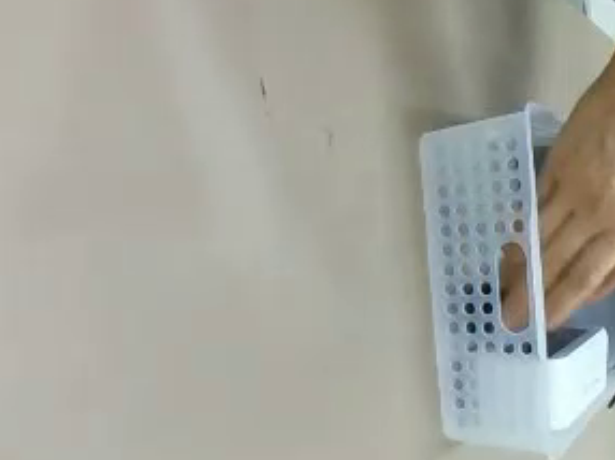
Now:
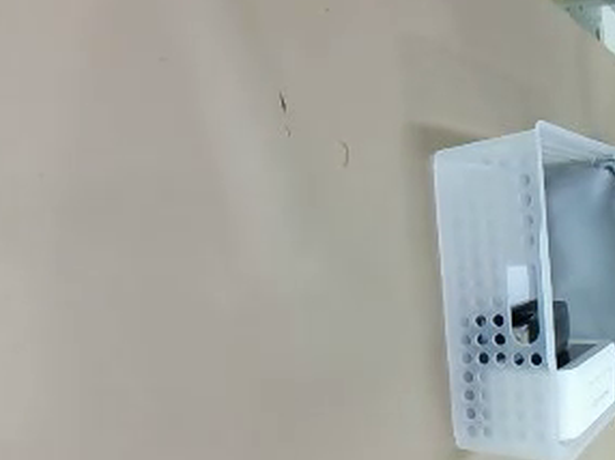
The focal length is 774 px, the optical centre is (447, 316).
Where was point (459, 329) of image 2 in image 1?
[446, 317]
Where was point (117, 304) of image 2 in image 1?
[90, 305]
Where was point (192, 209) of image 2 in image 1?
[168, 203]
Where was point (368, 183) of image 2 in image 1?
[353, 170]
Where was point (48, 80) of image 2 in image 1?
[14, 72]
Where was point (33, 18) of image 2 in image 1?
out of view
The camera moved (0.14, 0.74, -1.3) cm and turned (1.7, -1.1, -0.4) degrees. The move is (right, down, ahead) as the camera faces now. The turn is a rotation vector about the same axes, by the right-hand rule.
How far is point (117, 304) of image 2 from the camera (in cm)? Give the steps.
Same point in image 1: (90, 305)
Lens distortion: too large to triangulate
Depth by eye ≈ 26.1 cm
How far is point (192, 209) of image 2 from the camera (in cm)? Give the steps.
Same point in image 1: (168, 203)
Lens distortion: too large to triangulate
Depth by eye ≈ 29.7 cm
